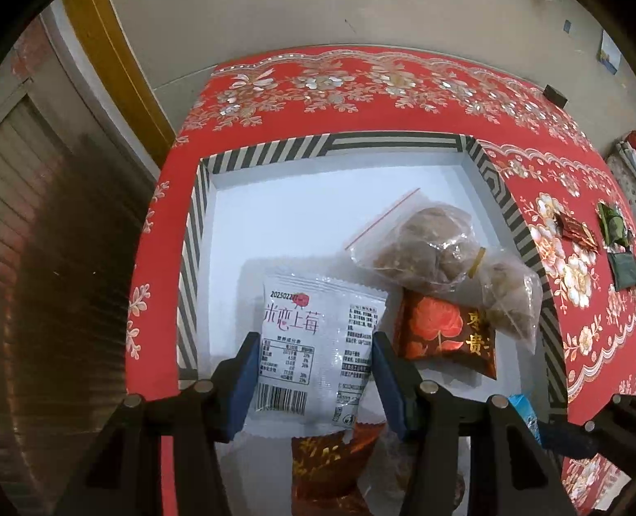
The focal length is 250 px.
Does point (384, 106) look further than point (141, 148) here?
No

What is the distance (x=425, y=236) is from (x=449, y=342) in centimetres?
5.6

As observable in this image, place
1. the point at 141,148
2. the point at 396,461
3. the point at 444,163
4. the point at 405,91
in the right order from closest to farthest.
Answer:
the point at 396,461 < the point at 444,163 < the point at 405,91 < the point at 141,148

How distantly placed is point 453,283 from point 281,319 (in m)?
0.090

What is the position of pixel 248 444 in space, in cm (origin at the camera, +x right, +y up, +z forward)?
(-4.1, -11.0, 11.5)

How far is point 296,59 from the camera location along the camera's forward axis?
1.038 feet

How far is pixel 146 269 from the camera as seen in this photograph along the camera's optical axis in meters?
0.169

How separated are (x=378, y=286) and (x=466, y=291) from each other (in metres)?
0.055

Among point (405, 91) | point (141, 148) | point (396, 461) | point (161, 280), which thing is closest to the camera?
point (396, 461)

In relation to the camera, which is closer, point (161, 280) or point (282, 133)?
point (161, 280)

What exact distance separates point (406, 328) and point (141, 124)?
570 millimetres

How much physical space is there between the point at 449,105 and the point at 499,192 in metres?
0.178

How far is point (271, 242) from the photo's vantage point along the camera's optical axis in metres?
0.170

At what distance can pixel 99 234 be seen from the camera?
0.301m

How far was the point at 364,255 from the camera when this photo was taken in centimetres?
16.3

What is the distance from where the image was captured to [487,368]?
107 millimetres

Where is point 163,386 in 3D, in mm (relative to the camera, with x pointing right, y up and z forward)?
(-106, -86, 132)

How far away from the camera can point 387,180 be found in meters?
0.188

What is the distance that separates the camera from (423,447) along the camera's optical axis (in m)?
0.049

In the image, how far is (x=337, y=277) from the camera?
15.7 cm

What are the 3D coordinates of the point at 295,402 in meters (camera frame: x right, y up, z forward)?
(-0.010, -0.064, 0.098)

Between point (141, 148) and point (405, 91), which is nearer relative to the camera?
point (405, 91)

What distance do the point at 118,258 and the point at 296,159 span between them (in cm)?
38.6
